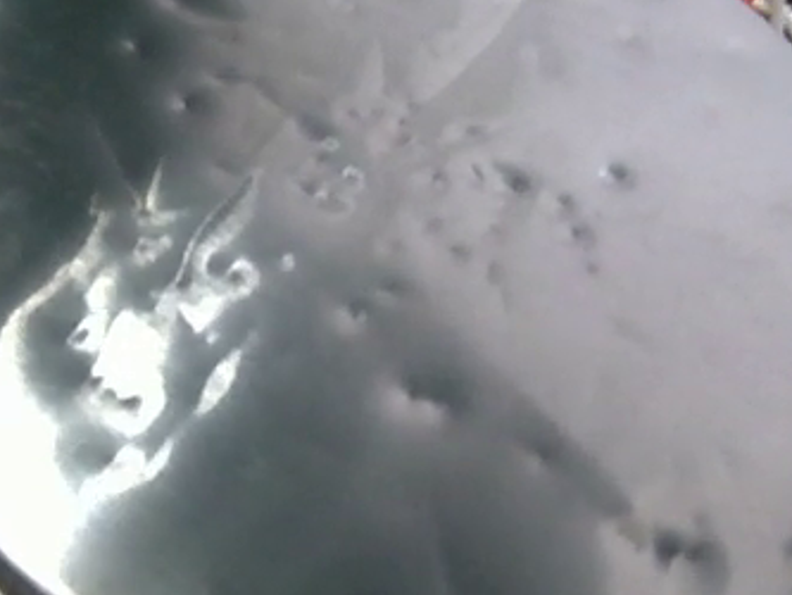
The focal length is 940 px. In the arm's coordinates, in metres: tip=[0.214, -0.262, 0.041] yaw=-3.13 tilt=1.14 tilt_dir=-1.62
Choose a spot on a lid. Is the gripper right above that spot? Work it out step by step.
Lid: pixel (403, 322)
Spot straight below the gripper: (298, 468)
Error right in the image ≈ -0.002 m
Error up in the image ≈ -0.001 m
Image right, in the arm's axes = (cos(yaw), sin(yaw)) = (cos(-3.13), sin(-3.13)) = (-1.000, -0.012)
Image up, in the arm's axes = (-sin(yaw), cos(yaw)) = (0.012, -1.000)
Move = error right × image right + error up × image up = -0.002 × (-1.000, -0.012) + (-0.001) × (0.012, -1.000) = (0.002, 0.001) m
Target = tip + move = (0.214, -0.262) + (0.002, 0.001) = (0.216, -0.261) m
Length of the move = √(0.002² + 0.001²) = 0.002 m
Lined up (within 0.02 m)? 0.002 < 0.02, so yes
